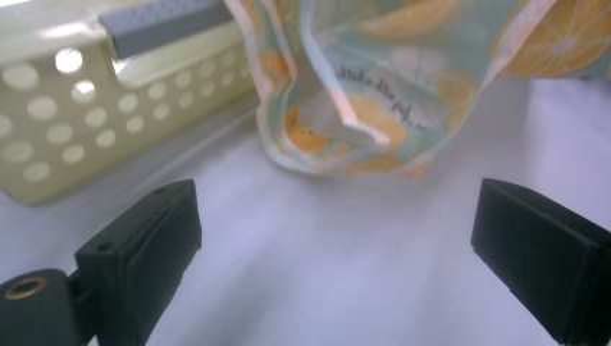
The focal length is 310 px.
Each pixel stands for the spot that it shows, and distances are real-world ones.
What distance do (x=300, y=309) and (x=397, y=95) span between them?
113mm

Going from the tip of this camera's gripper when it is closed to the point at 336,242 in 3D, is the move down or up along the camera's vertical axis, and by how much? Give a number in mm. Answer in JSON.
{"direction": "down", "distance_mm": 31}

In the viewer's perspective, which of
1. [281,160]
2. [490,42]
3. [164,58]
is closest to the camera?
[490,42]

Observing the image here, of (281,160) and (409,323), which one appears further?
(281,160)

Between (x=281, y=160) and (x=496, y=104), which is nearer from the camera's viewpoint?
(x=281, y=160)

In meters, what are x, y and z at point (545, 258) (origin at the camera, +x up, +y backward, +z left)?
(-0.019, -0.069, -0.053)

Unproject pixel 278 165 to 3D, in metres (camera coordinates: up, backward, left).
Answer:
(0.005, -0.194, 0.017)

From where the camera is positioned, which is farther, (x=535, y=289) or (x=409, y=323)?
(x=409, y=323)

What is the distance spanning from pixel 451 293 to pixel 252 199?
12.0 cm

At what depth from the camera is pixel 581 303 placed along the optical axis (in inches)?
2.42

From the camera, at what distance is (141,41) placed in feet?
0.385

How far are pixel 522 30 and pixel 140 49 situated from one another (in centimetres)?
14.7

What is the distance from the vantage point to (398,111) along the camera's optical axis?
153mm

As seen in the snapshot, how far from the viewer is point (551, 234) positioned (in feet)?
0.220

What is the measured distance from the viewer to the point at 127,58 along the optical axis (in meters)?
0.118

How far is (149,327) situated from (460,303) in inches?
6.22

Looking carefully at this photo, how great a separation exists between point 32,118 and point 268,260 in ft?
0.377

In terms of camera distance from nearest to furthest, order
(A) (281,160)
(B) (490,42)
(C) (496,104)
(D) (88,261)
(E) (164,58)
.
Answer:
(D) (88,261)
(B) (490,42)
(E) (164,58)
(A) (281,160)
(C) (496,104)

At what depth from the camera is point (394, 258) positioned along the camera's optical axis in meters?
0.173

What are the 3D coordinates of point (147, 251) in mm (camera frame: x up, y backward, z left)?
(-16, -65, 33)

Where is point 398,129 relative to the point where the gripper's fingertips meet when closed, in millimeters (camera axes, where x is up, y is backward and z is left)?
(29, -39, -35)

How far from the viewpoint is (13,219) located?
14.5cm

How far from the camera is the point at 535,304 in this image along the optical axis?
0.072 m

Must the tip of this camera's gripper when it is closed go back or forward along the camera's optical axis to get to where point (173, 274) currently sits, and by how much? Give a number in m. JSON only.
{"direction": "back", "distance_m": 0.037}

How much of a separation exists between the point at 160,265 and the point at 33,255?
0.113 metres

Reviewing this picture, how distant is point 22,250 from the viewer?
139mm

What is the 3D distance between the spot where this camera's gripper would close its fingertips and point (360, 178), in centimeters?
9.1
